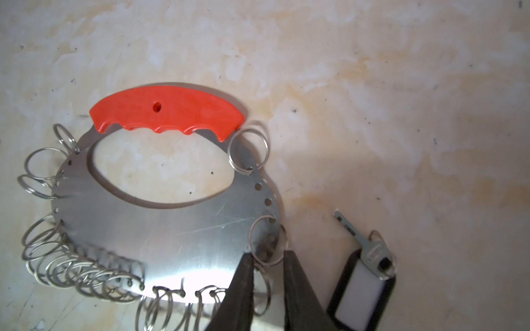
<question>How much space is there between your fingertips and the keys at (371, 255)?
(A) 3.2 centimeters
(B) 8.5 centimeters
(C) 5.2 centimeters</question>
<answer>(C) 5.2 centimeters</answer>
